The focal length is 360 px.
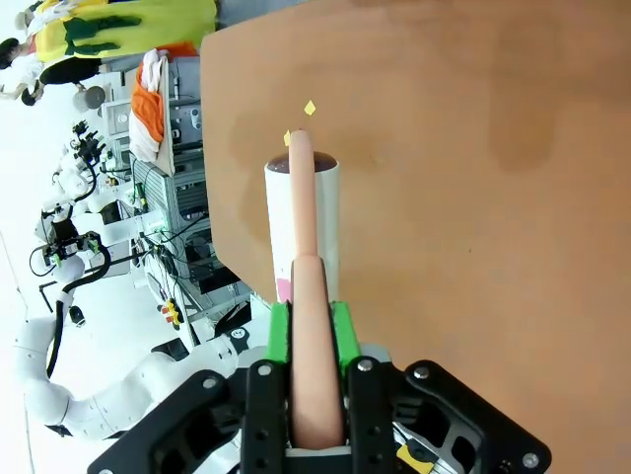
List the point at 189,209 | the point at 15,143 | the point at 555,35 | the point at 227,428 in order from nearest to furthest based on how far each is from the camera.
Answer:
the point at 227,428
the point at 555,35
the point at 189,209
the point at 15,143

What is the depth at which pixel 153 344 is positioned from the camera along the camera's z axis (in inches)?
128.36

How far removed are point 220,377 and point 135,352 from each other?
12.039ft

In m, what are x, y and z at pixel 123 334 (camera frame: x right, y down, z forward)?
(-1.956, 0.910, 3.205)

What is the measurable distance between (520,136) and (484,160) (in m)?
0.046

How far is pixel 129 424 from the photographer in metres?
0.693

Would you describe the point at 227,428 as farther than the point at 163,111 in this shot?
No

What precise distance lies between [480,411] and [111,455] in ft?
0.330

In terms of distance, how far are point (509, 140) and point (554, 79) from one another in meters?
0.076

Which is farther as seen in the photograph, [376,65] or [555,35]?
[376,65]

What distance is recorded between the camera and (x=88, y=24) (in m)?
1.679

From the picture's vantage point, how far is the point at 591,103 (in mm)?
219

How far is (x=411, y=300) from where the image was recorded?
17.58 inches

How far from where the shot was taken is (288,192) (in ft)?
0.579

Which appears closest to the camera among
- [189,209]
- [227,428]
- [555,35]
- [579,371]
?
[227,428]

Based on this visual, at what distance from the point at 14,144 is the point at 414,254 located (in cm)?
445.3

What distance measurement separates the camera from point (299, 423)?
0.322ft

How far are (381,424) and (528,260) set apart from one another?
295 mm

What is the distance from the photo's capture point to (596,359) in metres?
0.258

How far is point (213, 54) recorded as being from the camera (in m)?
0.716

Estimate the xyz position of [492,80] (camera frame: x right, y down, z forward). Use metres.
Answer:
(0.168, -0.156, 0.288)

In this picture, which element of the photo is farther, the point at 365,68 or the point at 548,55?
the point at 365,68

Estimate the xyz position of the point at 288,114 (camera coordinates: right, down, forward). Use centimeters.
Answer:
(-4.5, -21.2, 55.6)
